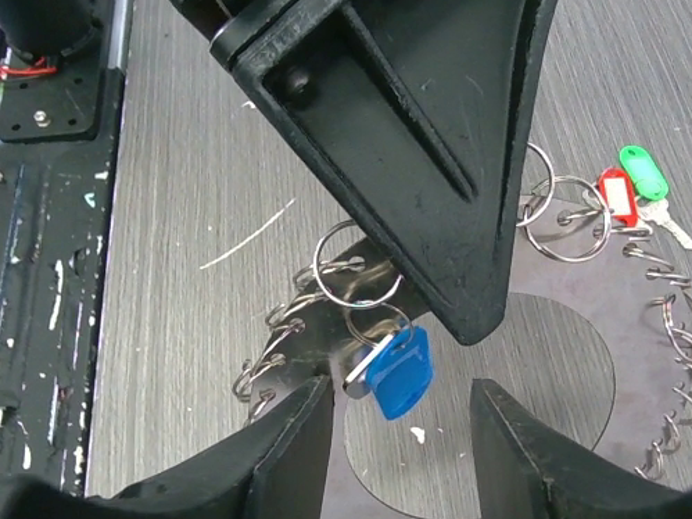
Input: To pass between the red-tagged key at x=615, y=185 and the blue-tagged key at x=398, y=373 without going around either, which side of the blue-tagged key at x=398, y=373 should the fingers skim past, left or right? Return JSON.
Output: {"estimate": "right"}
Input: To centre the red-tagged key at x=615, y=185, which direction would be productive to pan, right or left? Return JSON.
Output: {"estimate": "right"}
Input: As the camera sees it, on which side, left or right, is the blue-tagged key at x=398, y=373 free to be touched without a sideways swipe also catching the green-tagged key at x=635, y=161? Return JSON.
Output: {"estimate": "left"}
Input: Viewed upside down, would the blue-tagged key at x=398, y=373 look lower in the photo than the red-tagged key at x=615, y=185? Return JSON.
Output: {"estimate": "no"}
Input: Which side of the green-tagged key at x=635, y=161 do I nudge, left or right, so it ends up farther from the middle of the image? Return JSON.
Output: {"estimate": "left"}
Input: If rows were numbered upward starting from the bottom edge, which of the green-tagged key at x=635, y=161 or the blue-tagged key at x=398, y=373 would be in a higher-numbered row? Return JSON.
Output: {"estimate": "the green-tagged key"}
